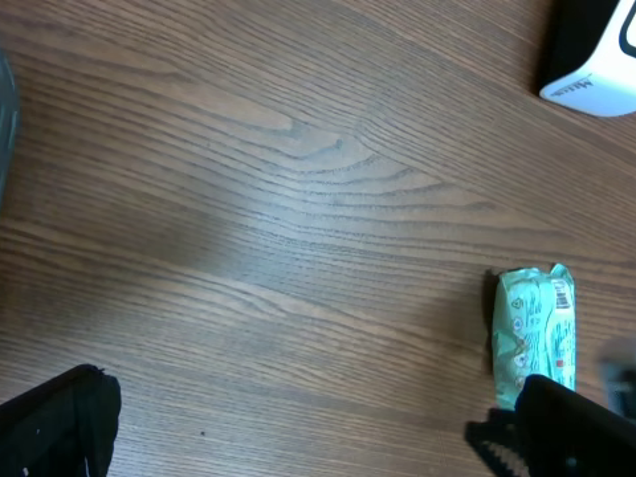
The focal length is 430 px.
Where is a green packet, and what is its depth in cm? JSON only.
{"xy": [533, 339], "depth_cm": 34.9}
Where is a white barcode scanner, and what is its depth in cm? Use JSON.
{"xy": [627, 41], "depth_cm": 29.8}
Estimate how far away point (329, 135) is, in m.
0.316
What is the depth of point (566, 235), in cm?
38.8
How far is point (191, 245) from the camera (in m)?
0.298
